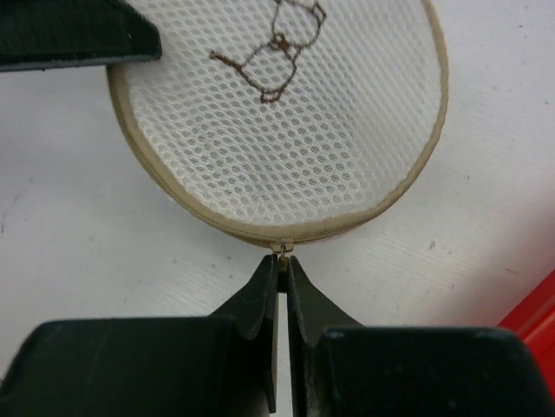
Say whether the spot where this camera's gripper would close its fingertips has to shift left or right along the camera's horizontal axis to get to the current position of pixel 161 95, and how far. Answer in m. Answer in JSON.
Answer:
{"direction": "left", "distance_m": 0.050}

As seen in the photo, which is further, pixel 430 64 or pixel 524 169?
pixel 524 169

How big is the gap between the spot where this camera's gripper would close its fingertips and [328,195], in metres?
0.033

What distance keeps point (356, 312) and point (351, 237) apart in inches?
2.40

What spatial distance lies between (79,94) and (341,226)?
33.4 cm

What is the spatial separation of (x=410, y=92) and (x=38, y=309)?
14.05 inches

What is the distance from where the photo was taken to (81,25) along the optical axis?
0.399 ft

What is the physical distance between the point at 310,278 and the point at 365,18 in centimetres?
19.7

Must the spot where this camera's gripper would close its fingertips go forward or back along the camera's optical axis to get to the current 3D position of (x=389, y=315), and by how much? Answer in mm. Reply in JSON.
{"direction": "forward", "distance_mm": 125}

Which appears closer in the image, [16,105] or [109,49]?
[109,49]

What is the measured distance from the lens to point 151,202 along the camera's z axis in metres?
0.316

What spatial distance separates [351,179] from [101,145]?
0.284 metres

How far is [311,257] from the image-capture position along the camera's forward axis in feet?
0.949

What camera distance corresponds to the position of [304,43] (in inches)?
5.71

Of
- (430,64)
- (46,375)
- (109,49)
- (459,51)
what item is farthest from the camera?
(459,51)

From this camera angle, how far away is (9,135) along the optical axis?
34.7cm

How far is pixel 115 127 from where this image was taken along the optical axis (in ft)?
1.091

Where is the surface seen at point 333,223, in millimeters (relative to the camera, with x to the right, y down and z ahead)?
(20, 4, 142)

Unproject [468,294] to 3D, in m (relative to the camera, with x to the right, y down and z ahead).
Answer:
(0.146, 0.064, 0.269)

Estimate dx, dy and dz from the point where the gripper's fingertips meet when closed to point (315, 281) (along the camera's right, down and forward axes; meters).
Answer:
(0.027, 0.038, 0.137)

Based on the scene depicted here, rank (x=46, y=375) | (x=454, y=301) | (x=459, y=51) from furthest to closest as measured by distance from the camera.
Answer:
(x=459, y=51)
(x=454, y=301)
(x=46, y=375)

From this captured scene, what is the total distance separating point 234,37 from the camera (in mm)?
144

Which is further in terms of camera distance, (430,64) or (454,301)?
(454,301)

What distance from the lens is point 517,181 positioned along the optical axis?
278mm

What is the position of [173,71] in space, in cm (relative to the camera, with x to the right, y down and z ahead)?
(-4.6, -5.9, 14.1)

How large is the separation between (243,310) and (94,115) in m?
0.332

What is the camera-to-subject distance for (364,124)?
147 millimetres
